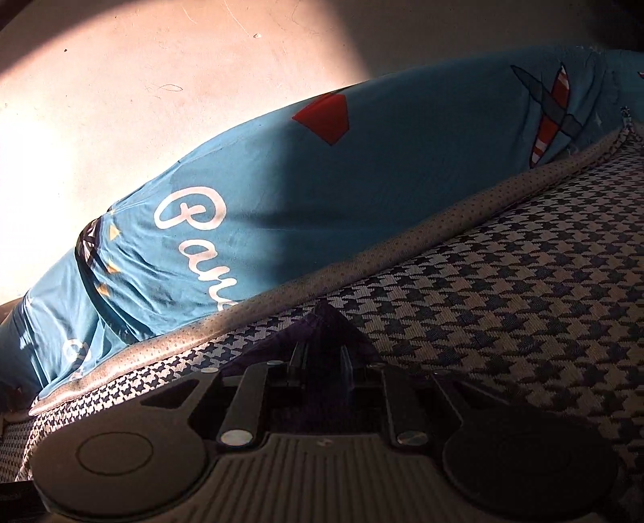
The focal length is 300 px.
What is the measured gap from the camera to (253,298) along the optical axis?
30.6 cm

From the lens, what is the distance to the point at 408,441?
55 mm

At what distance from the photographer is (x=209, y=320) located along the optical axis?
30.4 centimetres

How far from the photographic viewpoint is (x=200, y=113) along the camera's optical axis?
1.050 ft

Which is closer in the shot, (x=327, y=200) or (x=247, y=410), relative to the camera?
(x=247, y=410)

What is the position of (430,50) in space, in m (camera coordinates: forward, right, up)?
(0.307, 0.149, 0.317)

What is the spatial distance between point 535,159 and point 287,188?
30.5cm

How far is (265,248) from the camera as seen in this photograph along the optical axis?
30.5 cm

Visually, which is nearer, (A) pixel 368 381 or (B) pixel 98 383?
(A) pixel 368 381

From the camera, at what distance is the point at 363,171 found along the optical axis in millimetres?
289

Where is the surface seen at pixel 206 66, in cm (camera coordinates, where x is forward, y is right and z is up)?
(29.1, -14.9, 27.1)

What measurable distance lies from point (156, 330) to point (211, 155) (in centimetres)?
21.8

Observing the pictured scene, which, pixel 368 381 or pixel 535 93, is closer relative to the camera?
pixel 368 381

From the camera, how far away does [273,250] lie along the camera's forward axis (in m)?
0.305

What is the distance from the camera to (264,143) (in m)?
0.284

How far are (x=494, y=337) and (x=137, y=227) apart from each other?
0.363 metres

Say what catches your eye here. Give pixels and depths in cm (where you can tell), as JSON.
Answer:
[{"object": "purple garment", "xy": [326, 326]}, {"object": "teal printed sheet", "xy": [322, 193], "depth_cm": 29.4}, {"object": "houndstooth cover", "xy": [523, 290], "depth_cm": 18.5}, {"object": "sunlit wall", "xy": [161, 81], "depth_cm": 28.8}]

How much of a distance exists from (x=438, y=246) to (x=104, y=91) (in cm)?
47.9
